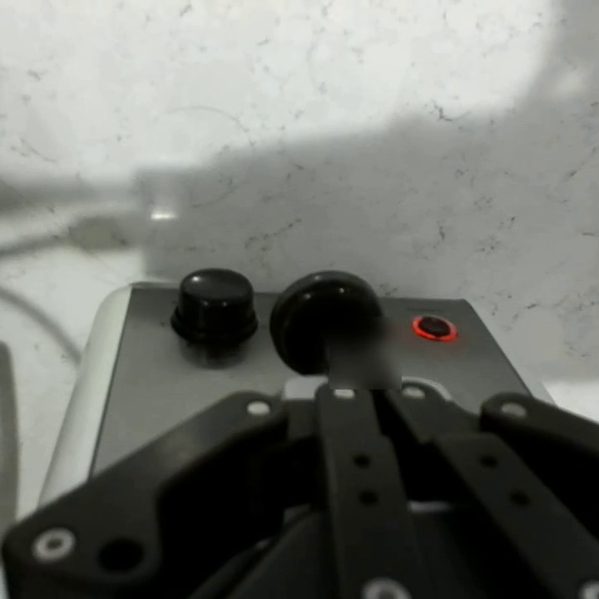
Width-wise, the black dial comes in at 2.7 centimeters.
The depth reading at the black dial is 19.6 centimeters.
